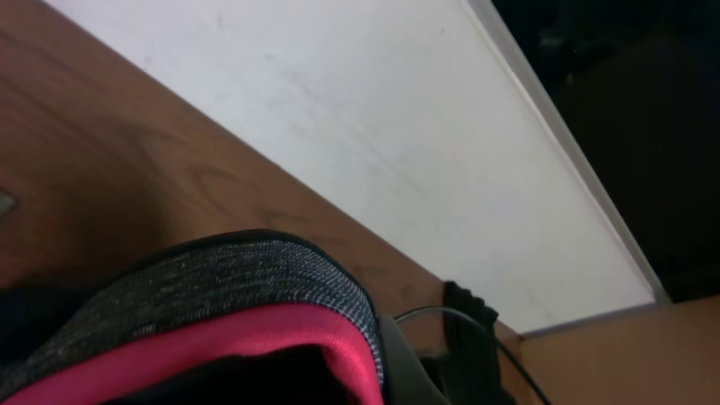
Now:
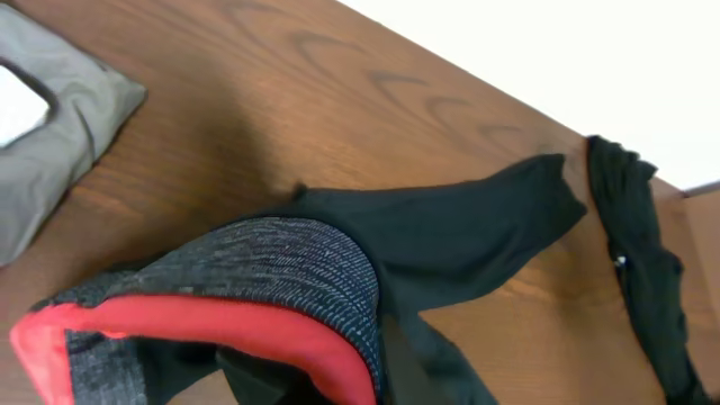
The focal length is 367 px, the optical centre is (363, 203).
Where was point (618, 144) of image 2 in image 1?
[468, 290]
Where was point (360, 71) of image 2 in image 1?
[252, 207]
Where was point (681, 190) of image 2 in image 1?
[518, 333]
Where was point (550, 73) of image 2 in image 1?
[415, 229]
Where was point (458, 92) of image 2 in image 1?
[339, 234]
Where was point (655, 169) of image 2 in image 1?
[497, 314]
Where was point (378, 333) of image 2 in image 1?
on the gripper
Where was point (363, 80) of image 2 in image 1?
[253, 215]
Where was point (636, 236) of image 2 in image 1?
[480, 376]
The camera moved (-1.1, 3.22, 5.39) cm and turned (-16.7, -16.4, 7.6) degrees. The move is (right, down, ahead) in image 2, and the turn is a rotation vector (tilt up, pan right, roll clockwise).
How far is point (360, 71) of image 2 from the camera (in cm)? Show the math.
In image 1: (252, 207)
Lens distortion: small
Without the rotation = (252, 207) rotated by (16.7, 16.4, -7.6) degrees = (353, 107)
Shift in y = 107 - 71 = 36 px
Pixels from centre = 107 - 203 = -96 px
Depth = (focal length × move down - pixels from centre × move ahead) / shift = (367 × 3.22 - (-96) × 5.39) / 36 = (1181.74 - (-517.44)) / 36 = 1699.18 / 36 = 47.2 cm
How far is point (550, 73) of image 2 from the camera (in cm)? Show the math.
In image 1: (415, 229)
Lens distortion: small
Without the rotation = (415, 229) rotated by (16.7, 16.4, -7.6) degrees = (529, 102)
Shift in y = 102 - 73 = 29 px
Pixels from centre = 102 - 203 = -101 px
Depth = (focal length × move down - pixels from centre × move ahead) / shift = (367 × 3.22 - (-101) × 5.39) / 29 = (1181.74 - (-544.39)) / 29 = 1726.13 / 29 = 59.5 cm
